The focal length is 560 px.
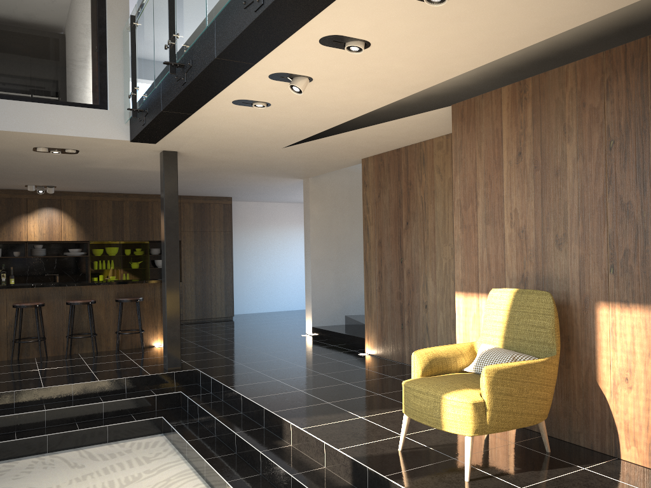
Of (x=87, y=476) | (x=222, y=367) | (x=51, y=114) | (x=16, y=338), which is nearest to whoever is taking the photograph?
(x=87, y=476)

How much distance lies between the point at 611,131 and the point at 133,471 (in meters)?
4.77

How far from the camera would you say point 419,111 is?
257 inches

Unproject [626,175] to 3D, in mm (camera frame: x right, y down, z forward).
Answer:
(1933, -493, 3620)

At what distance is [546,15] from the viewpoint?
3.16m

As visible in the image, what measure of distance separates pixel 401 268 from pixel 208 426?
297 centimetres

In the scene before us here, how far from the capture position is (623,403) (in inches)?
144

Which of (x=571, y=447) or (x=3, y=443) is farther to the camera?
(x=3, y=443)

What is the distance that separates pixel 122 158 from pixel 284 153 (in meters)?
2.15

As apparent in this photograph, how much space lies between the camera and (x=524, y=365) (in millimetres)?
3545

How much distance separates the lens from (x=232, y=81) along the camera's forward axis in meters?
4.18

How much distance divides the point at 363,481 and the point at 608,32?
373 cm

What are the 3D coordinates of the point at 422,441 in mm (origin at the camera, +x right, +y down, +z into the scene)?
(705, 1384, 4099)

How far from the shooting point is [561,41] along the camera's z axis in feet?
14.5

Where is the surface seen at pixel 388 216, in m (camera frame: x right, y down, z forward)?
(0.81, -0.45, 7.28)

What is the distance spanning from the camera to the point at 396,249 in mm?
7135

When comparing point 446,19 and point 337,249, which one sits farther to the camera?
point 337,249

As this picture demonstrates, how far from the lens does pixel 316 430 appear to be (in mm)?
4416

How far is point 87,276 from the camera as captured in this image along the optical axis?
38.5 ft

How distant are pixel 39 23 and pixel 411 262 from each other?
25.7 m

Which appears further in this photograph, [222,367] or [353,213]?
[353,213]

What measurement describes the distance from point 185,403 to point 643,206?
4981mm

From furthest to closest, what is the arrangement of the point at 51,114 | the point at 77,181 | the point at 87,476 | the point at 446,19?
1. the point at 77,181
2. the point at 51,114
3. the point at 87,476
4. the point at 446,19
